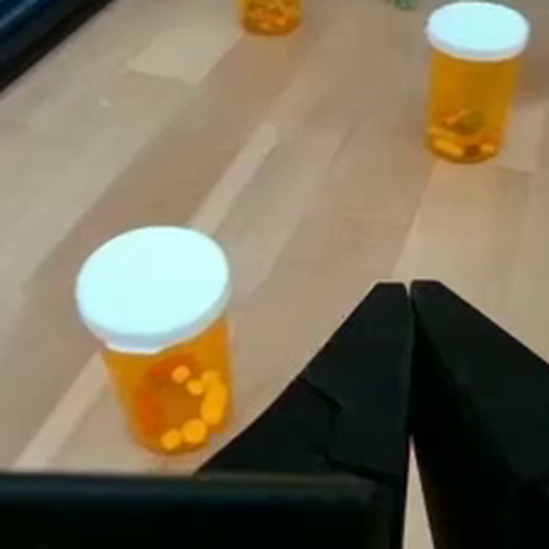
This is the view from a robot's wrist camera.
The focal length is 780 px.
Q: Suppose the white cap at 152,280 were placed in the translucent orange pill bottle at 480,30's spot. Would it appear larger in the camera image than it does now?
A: no
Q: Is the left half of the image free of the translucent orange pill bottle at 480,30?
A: yes
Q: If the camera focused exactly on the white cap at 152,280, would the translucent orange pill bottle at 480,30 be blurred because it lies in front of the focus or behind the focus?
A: behind the focus
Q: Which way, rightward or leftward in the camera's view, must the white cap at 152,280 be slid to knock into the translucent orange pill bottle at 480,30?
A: rightward
